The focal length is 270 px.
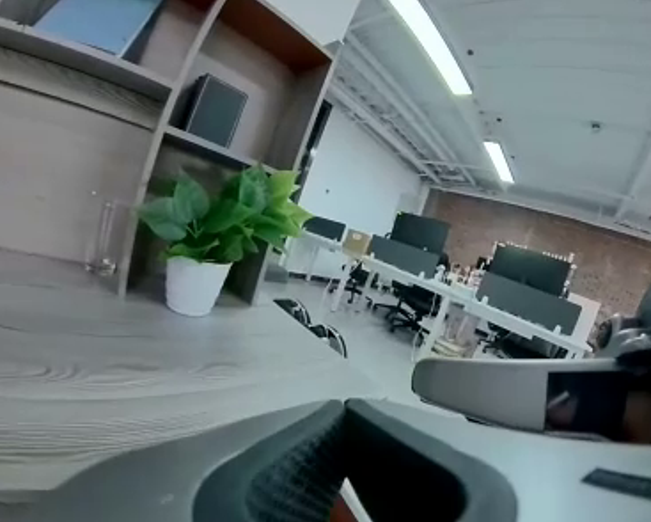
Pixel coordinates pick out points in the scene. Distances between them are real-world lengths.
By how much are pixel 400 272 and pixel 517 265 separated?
1032mm

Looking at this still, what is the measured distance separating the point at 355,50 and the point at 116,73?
2909 millimetres

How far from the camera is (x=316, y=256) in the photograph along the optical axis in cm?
400.9

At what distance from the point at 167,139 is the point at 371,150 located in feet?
14.185

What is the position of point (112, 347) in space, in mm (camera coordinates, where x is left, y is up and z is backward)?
(246, -99, -258)

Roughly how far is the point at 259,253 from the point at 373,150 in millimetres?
4279

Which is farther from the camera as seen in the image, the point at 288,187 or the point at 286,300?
the point at 286,300

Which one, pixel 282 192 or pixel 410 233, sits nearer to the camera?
pixel 282 192

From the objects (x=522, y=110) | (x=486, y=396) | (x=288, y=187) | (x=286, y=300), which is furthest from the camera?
(x=522, y=110)

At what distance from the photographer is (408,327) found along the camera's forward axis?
3.332 metres

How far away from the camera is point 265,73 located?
0.523 metres

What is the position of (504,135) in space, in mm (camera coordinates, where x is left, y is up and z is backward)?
(-2396, 1695, -2976)

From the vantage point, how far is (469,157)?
3991mm

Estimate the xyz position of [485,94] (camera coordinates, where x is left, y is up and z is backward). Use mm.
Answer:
(-1749, 1849, -2396)

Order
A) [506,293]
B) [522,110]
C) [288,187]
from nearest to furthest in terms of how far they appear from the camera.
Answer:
[288,187], [506,293], [522,110]

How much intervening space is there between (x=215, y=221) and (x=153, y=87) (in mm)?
246

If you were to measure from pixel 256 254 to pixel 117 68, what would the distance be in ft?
1.334

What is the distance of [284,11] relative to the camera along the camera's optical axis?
1.615 ft

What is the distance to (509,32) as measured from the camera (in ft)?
4.827

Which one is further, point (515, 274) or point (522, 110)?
point (522, 110)

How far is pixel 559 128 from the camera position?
7.421 feet

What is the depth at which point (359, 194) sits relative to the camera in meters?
4.366

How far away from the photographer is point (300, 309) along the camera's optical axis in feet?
5.285
